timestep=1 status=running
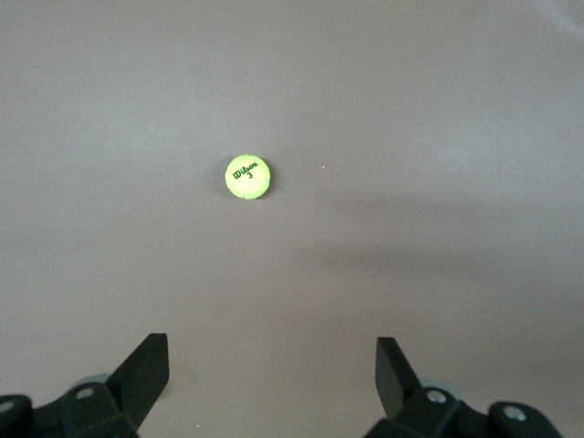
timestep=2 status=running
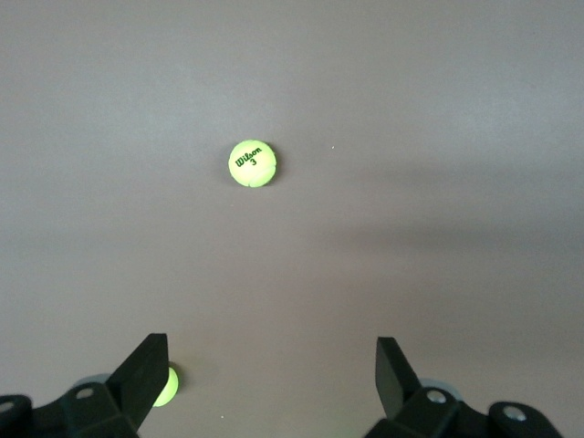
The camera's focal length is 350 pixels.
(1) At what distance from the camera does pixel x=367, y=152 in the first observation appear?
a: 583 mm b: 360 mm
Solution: a
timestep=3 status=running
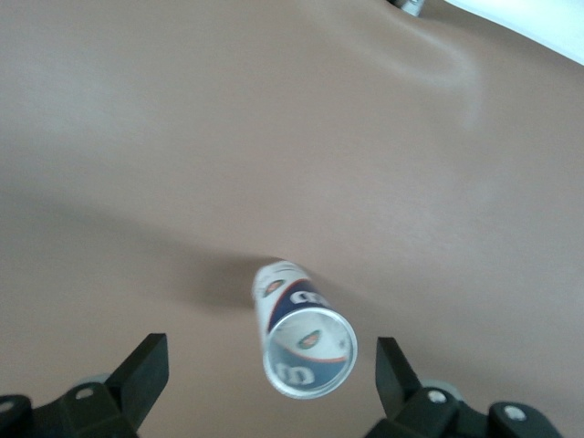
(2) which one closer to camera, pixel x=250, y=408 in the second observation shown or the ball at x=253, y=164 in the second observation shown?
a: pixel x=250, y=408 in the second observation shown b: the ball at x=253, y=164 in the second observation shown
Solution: b
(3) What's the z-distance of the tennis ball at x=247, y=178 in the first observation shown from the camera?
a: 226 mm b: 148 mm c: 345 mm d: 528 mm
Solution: d
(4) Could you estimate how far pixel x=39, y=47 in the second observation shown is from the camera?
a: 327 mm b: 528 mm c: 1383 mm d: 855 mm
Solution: b
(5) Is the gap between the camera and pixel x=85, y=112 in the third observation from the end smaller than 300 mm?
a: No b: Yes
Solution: a
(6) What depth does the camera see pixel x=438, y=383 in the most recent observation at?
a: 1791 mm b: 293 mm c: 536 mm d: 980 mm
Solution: c
